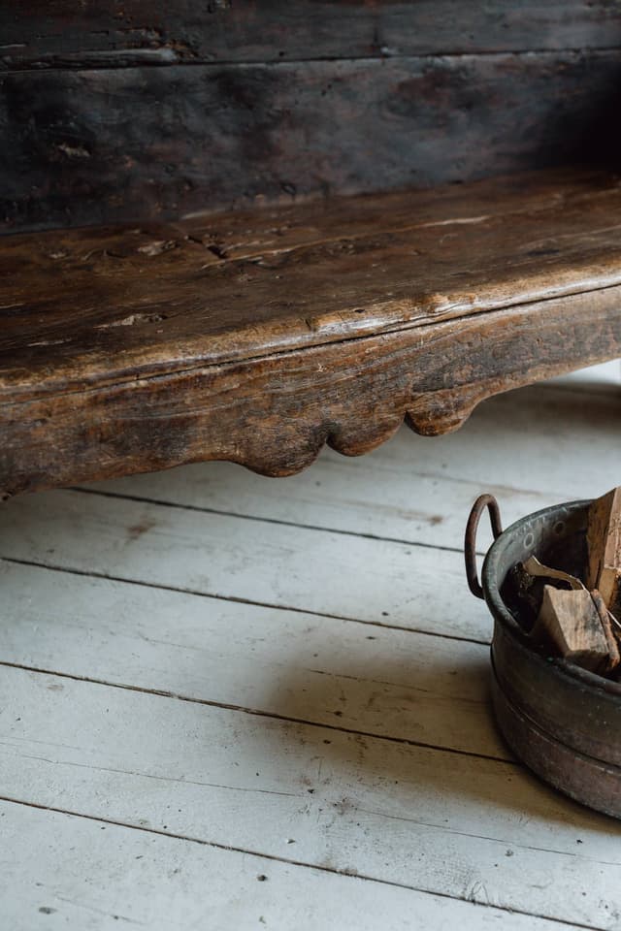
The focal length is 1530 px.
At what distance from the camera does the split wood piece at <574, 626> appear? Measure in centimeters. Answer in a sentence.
The split wood piece at <574, 626> lies at roughly 168.9 cm from the camera.

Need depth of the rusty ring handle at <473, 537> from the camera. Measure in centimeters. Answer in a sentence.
The rusty ring handle at <473, 537> lies at roughly 179.0 cm from the camera.

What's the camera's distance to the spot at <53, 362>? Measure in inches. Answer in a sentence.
Along the camera's viewing axis, the spot at <53, 362> is 67.4 in out.

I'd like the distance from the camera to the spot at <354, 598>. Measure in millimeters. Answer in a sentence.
The spot at <354, 598> appears at a camera distance of 2115 mm.

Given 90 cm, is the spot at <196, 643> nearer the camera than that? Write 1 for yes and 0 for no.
0

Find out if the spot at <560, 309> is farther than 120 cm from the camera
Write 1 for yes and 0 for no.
1

